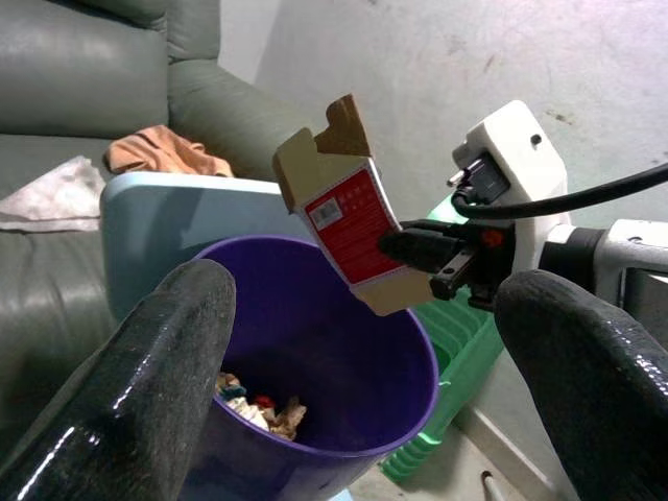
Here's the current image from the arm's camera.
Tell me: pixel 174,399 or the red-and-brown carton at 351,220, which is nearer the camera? Pixel 174,399 is closest.
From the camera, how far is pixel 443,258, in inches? The camera is 9.6 in from pixel 443,258.
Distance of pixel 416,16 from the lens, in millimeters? Its depth is about 1130 mm.
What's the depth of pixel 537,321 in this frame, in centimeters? Somewhere near 8.7 cm.
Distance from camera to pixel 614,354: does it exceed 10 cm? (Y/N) N.
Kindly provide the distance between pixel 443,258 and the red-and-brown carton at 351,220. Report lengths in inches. ~3.8 in
